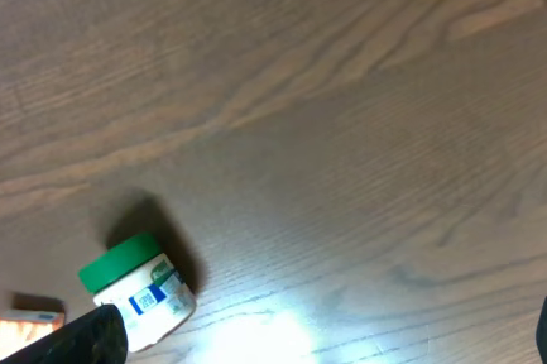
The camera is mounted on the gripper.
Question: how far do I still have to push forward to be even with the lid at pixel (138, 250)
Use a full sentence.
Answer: The approach-axis offset between the TCP and the lid at pixel (138, 250) is 21.5 centimetres.

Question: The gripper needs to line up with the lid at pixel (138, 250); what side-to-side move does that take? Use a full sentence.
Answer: Laterally, the lid at pixel (138, 250) lies away from the gripper tips by 15.6 centimetres to the left.

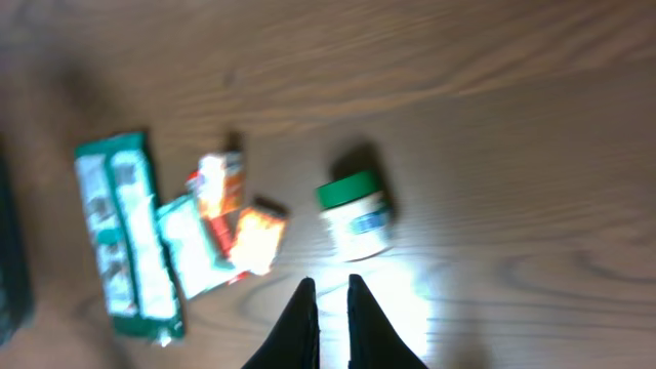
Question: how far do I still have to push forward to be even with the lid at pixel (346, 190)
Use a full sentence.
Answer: The approach-axis offset between the TCP and the lid at pixel (346, 190) is 23.4 centimetres.

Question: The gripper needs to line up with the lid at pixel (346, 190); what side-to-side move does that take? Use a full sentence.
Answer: Laterally, the lid at pixel (346, 190) lies away from the gripper tips by 2.1 centimetres to the right.

